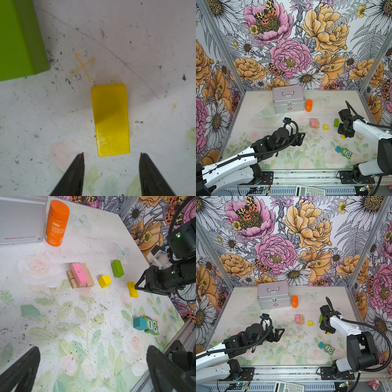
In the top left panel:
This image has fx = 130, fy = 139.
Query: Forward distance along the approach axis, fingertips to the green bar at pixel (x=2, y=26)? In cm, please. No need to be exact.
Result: 3cm.
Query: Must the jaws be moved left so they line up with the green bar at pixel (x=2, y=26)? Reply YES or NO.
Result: YES.
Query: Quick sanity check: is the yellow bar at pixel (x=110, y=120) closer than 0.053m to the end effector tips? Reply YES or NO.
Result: YES.
